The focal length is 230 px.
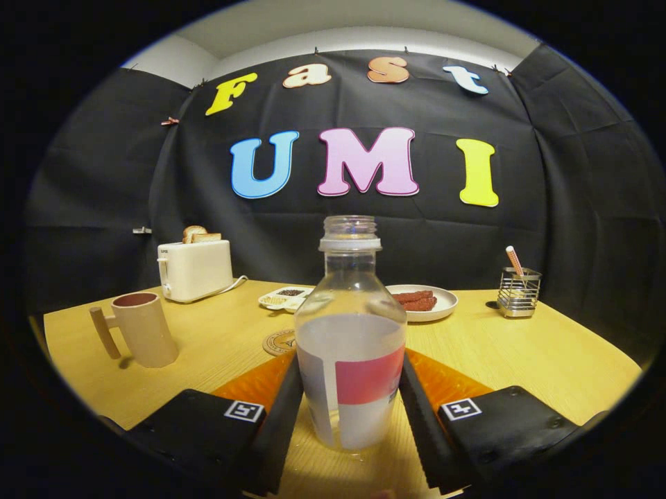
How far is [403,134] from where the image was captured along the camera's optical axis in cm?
66.8

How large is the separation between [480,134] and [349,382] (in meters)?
0.929

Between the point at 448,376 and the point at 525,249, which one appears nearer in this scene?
the point at 448,376

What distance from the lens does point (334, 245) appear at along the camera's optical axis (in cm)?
10.3

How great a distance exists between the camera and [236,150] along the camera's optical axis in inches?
32.25

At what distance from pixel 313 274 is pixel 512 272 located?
0.605 m

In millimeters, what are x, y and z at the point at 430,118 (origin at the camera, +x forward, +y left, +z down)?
(640, -337, -559)

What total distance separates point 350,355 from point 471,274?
72.5cm

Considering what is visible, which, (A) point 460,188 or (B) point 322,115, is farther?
(B) point 322,115

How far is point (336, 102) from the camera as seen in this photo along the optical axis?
0.710 m

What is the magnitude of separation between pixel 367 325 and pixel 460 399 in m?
0.061

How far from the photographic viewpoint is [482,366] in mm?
202

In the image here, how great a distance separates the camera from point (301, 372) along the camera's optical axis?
0.107 m

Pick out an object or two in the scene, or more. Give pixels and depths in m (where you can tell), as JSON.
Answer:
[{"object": "white plate", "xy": [442, 308]}, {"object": "beige cup", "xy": [143, 329]}, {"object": "bottle", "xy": [349, 339], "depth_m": 0.092}, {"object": "small tray", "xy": [284, 298]}, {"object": "wire holder", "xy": [519, 291]}, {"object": "wooden counter", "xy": [570, 360]}]

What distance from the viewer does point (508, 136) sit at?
570 millimetres

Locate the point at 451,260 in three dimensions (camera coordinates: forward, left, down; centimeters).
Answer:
(66.9, -38.3, 4.0)

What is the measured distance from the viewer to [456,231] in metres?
0.658

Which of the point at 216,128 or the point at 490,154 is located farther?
the point at 216,128
